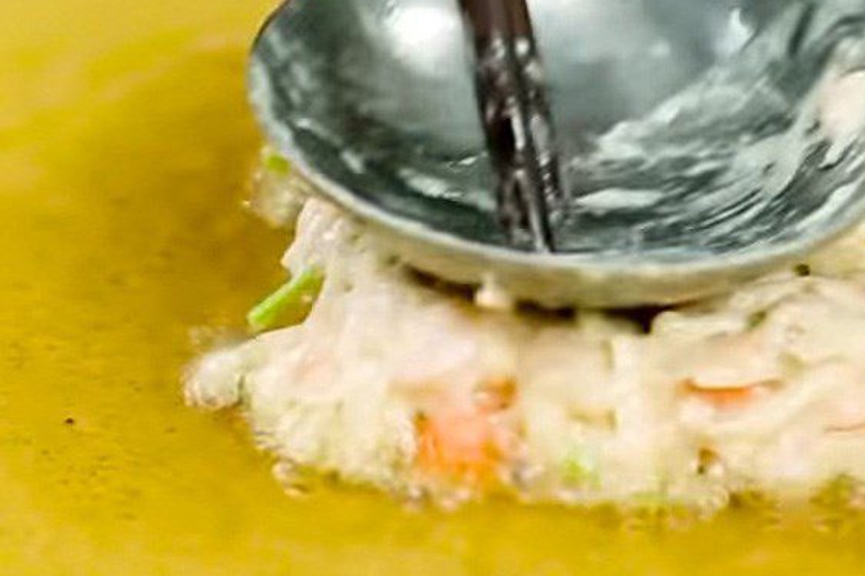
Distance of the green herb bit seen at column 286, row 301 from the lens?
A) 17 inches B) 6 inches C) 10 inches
A
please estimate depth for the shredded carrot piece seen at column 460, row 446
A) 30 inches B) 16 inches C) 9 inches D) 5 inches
B
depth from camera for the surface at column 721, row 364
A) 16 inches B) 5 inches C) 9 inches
A
